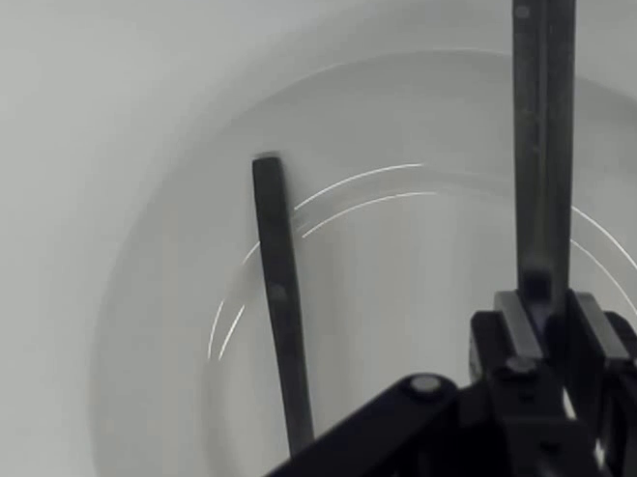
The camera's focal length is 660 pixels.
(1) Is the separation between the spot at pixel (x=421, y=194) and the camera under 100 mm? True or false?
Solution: false
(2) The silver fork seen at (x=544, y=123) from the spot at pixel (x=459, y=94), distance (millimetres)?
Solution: around 67 mm
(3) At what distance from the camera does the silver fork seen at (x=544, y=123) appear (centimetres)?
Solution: around 15.8 cm
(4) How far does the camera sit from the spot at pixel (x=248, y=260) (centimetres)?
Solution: around 25.5 cm
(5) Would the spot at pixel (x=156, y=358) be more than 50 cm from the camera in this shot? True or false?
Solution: false
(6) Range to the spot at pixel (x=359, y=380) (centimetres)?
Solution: around 24.8 cm
